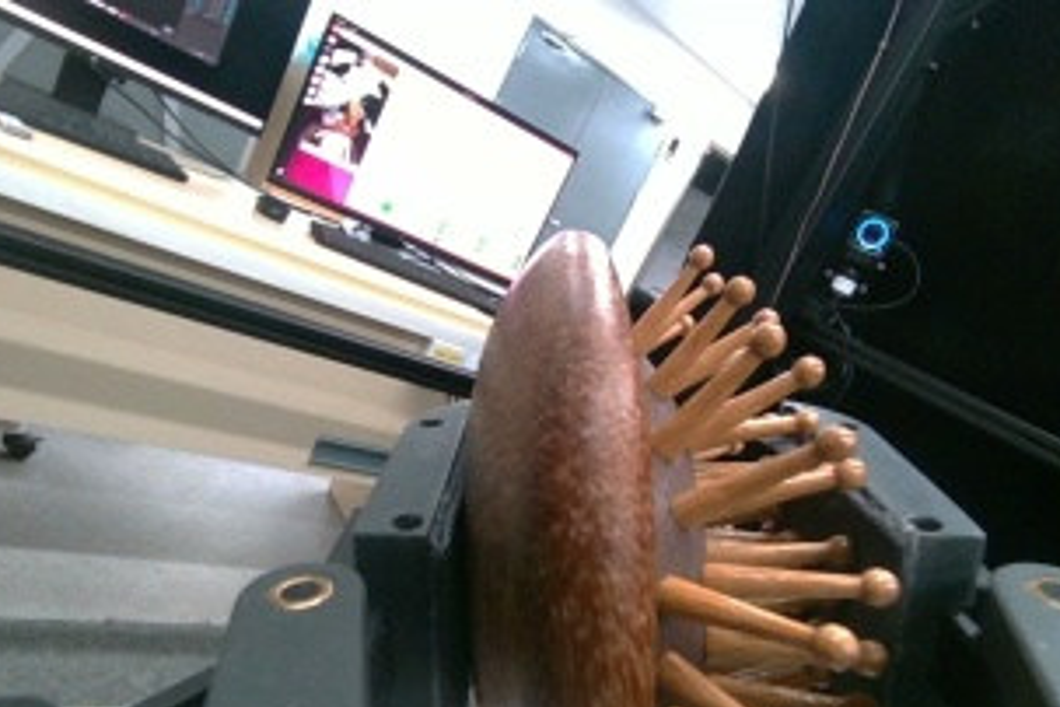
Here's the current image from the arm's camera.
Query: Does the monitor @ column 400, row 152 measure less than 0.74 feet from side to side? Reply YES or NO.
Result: NO
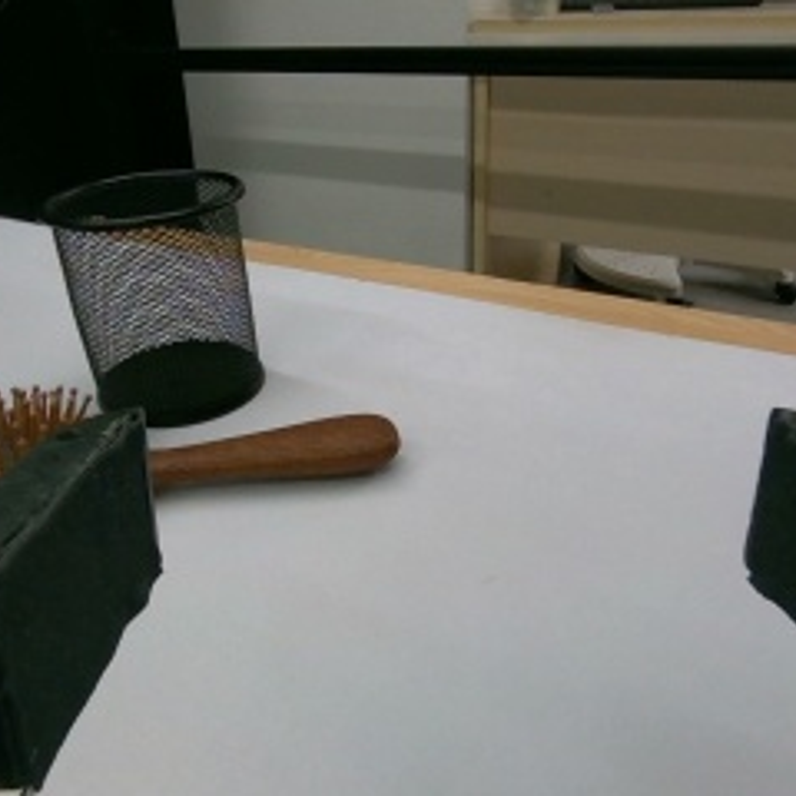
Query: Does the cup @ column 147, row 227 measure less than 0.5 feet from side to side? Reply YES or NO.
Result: YES
